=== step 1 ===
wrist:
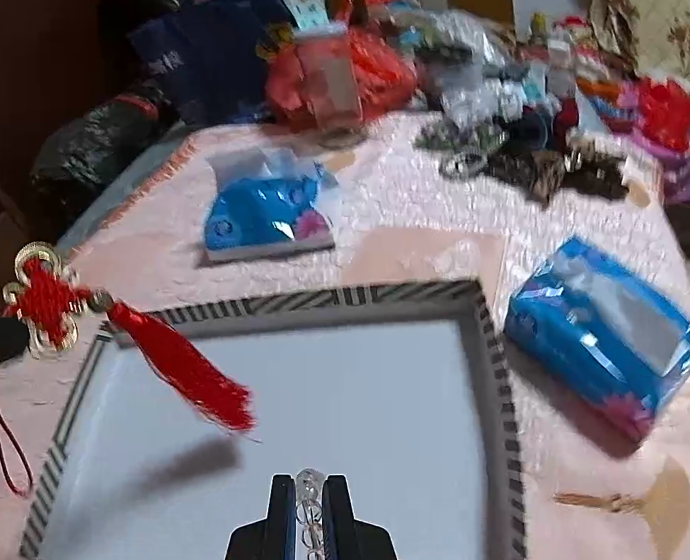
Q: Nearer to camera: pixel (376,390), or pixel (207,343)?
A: pixel (376,390)
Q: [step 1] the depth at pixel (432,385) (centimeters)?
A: 29.4 centimetres
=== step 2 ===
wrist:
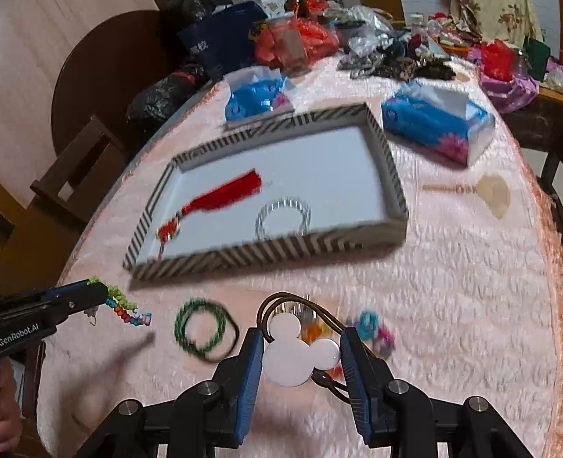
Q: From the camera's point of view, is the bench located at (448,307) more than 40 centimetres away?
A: no
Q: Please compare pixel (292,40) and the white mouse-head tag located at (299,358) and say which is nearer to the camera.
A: the white mouse-head tag located at (299,358)
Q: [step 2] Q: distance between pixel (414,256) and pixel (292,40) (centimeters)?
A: 62.3 centimetres
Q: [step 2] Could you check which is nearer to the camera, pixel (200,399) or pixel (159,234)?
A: pixel (200,399)
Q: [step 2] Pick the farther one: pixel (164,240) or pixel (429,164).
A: pixel (164,240)
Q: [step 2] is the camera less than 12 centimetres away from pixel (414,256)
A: no
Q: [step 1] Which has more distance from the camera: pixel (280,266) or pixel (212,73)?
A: pixel (212,73)
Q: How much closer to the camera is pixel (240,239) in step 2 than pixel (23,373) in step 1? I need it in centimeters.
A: 8.1 centimetres
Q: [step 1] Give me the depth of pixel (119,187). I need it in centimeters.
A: 69.1 centimetres
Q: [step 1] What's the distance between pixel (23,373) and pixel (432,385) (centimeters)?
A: 43.0 centimetres
